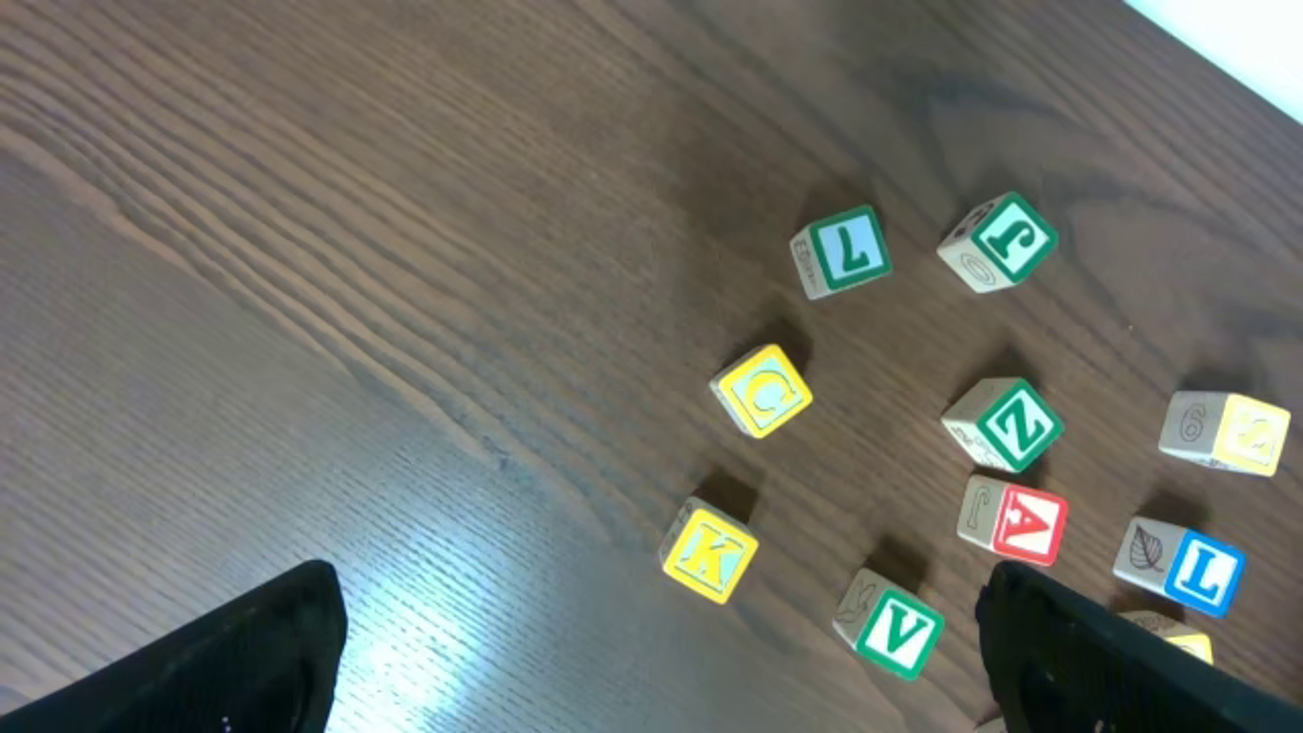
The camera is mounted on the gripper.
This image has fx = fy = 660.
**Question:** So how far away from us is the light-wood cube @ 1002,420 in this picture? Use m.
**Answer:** 0.281 metres

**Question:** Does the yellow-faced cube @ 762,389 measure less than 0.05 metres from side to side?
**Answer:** yes

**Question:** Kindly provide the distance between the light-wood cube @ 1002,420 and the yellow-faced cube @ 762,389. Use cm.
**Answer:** 10.5 centimetres

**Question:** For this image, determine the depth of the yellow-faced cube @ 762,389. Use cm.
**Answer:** 27.5 centimetres

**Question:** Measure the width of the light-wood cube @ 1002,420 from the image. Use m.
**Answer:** 0.038 metres

